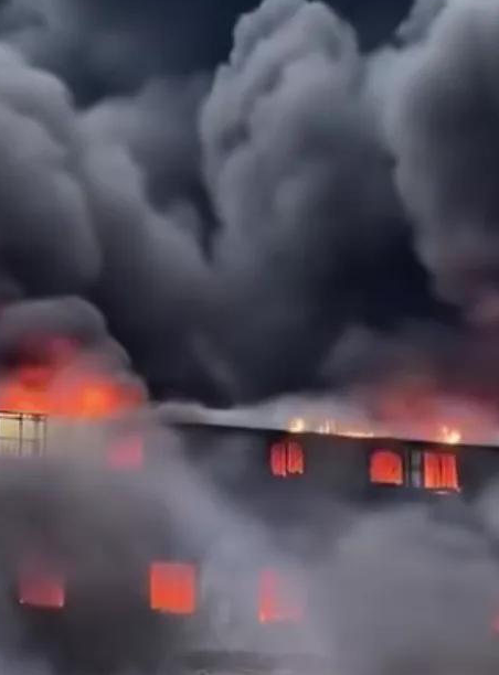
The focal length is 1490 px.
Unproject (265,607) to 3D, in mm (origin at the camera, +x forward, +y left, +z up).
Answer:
(28649, -308, -5237)

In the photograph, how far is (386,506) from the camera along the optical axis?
106ft

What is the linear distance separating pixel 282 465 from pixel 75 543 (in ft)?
17.6

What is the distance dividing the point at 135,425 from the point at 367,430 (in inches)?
217

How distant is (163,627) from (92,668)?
1.61 m

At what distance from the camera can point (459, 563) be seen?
98.6ft

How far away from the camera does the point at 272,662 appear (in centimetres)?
2674

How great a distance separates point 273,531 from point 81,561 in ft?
13.7

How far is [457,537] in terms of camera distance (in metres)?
31.1

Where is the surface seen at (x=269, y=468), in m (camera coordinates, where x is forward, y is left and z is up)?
(32.17, -0.44, -2.85)

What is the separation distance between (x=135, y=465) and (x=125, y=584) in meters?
2.79

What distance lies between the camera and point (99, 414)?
105ft

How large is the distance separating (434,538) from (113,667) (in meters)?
7.33

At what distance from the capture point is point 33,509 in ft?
96.2

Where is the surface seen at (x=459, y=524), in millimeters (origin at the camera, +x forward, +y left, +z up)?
(32003, -4545, -4058)

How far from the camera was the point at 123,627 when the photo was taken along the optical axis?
28209mm

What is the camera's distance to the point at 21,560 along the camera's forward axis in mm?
28530

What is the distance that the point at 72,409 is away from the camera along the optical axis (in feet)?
105
